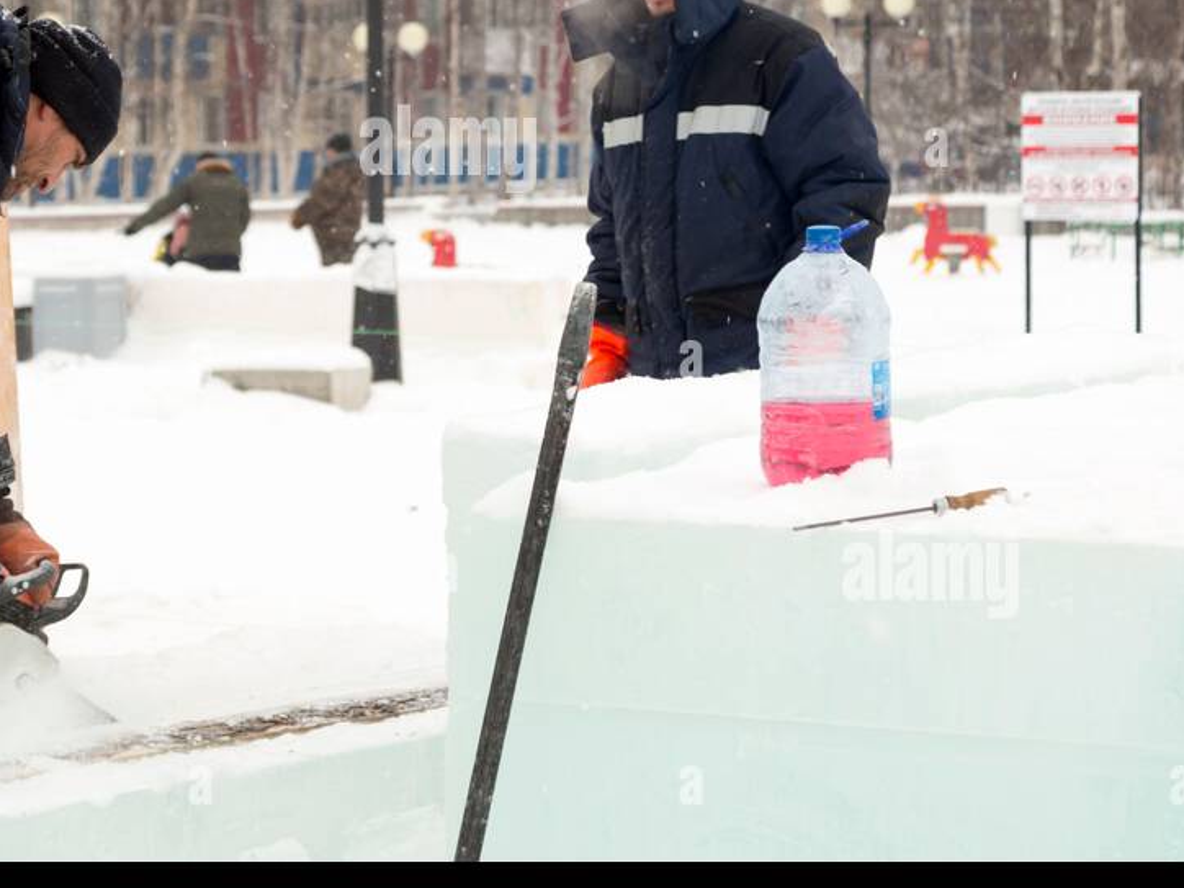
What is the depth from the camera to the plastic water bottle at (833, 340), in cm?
293.9
